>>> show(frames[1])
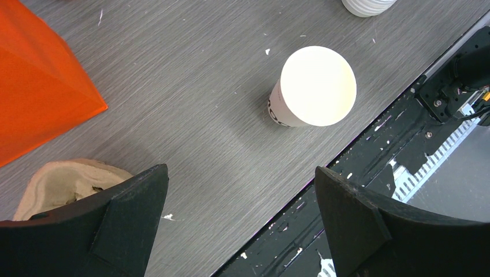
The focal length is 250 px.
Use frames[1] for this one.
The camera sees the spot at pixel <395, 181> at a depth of 16 inches.
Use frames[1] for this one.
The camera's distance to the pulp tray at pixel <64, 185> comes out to 11 inches.
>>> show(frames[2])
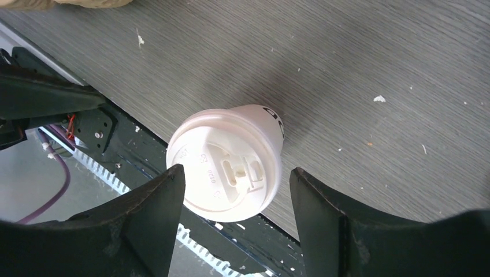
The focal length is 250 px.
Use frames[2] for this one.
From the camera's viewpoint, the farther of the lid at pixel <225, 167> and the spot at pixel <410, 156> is the spot at pixel <410, 156>.
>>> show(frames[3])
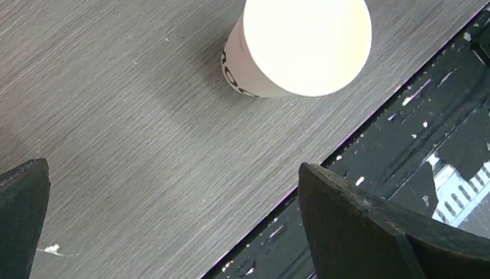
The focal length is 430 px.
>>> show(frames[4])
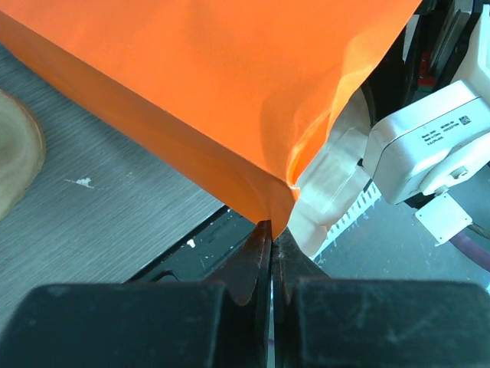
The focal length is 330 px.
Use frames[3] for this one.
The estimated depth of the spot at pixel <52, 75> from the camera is 13 inches.
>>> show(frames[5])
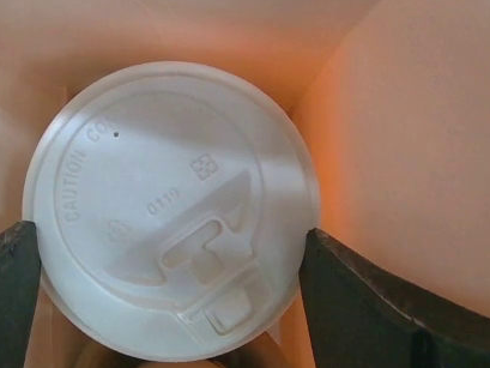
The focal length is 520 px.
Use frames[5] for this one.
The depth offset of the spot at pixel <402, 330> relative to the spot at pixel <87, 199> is -2 inches.
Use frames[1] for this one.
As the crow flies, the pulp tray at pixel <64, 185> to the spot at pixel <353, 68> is 17 inches.
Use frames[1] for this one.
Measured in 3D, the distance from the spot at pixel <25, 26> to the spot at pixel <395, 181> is 20 inches.
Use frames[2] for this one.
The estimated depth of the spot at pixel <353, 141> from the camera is 10 inches.
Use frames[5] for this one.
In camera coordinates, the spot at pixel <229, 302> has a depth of 5 inches.
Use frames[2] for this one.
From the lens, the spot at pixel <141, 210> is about 3 inches away.
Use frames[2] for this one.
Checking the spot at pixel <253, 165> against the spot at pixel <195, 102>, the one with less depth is the spot at pixel <253, 165>.
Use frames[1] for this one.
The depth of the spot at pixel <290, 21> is 15 inches.
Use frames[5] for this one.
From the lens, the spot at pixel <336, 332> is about 5 inches away.
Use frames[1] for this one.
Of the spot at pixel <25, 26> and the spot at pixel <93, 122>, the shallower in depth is the spot at pixel <25, 26>.
